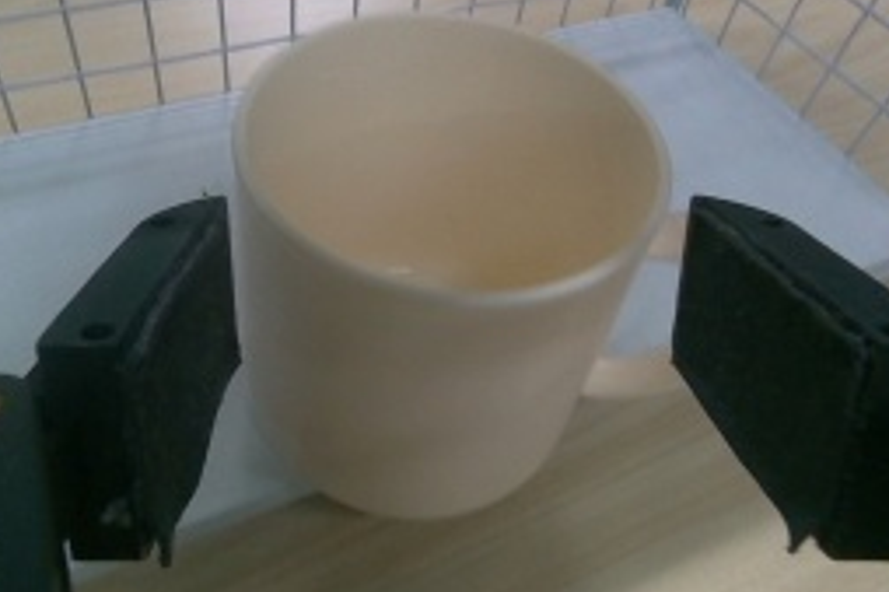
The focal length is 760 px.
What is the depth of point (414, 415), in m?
0.145
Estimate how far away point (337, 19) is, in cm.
35.1
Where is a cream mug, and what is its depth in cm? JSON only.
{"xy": [449, 194], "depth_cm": 20.0}
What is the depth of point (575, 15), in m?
0.367
